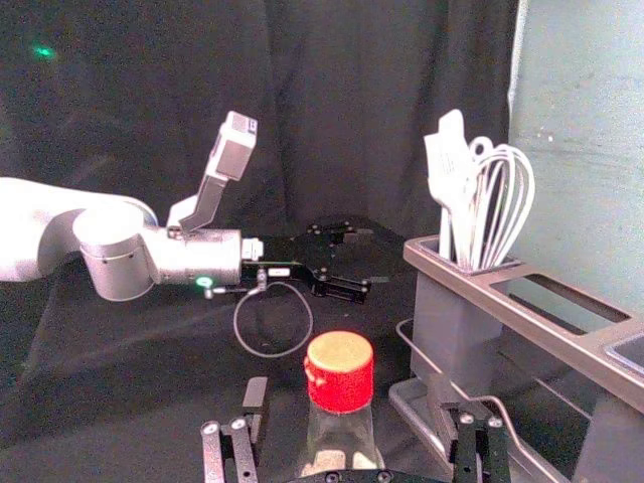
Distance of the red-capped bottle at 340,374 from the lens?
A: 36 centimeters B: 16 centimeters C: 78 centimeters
B
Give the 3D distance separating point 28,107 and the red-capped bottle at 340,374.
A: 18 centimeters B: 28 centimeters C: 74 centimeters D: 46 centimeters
C
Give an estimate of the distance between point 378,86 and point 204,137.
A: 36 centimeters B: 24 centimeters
A
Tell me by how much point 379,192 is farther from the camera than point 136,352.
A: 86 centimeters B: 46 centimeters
B
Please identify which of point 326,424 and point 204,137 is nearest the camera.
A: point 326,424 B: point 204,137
A
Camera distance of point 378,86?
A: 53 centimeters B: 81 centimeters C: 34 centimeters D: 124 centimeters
B
